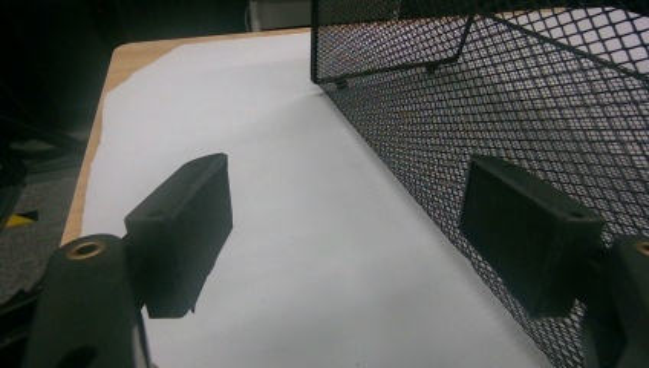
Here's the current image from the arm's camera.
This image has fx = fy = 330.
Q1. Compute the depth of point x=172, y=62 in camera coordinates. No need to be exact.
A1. Approximately 14 inches

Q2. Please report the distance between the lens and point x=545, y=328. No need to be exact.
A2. Approximately 6 inches

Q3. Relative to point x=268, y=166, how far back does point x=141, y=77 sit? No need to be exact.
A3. Approximately 4 inches

